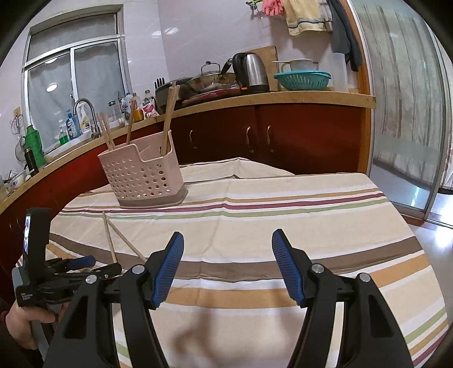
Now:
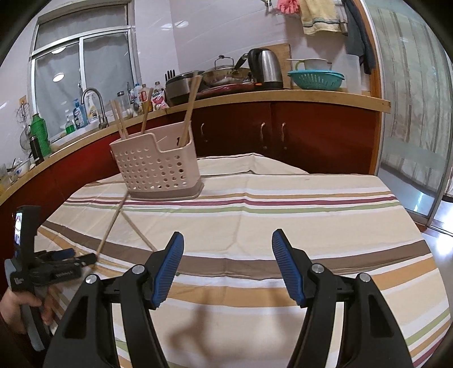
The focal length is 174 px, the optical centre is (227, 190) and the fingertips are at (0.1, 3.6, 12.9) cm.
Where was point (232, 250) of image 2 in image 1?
[208, 254]
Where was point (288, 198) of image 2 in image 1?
[269, 201]
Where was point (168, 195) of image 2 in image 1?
[153, 203]
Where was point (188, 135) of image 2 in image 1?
[168, 144]
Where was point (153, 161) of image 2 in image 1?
[137, 170]
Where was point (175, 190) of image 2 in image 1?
[159, 197]
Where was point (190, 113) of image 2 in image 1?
[168, 123]
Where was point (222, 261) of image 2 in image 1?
[199, 265]
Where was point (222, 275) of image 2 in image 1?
[197, 278]
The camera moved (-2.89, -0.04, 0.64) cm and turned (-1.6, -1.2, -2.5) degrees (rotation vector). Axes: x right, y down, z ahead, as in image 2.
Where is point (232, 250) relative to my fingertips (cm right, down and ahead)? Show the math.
Same point in image 1: (208, 254)
Lens distortion: small
Corrected for the turn = (208, 254) rotated by (1.6, 1.2, 2.5) degrees = (209, 248)
Parallax in x = 209 - 232 = -23 px
Pixels from centre = 209 - 227 = -18 px
Depth = (focal length * move right - pixels from centre * move ahead) / parallax = (174 * (-2.89) - (-18) * 0.64) / (-23) = (-502.86 - (-11.52)) / (-23) = -491.34 / (-23) = 21.4 cm
Right of the camera ≈ 0.6 cm
Down from the camera ≈ 7.7 cm
Offset = (right, down, depth) - fingertips = (0.6, 7.7, 21.4) - (0.1, 3.6, 12.9) = (0.5, 4.1, 8.5) cm
Is that point where the fingertips would close? no
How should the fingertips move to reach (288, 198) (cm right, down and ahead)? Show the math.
Same point in image 1: (269, 201)
Lens distortion: too large to triangulate
Estimated depth ≈ 29.6 cm
Right of the camera ≈ 10.9 cm
Down from the camera ≈ 1.4 cm
Offset = (right, down, depth) - fingertips = (10.9, 1.4, 29.6) - (0.1, 3.6, 12.9) = (10.8, -2.2, 16.7) cm
Is that point where the fingertips would close? no
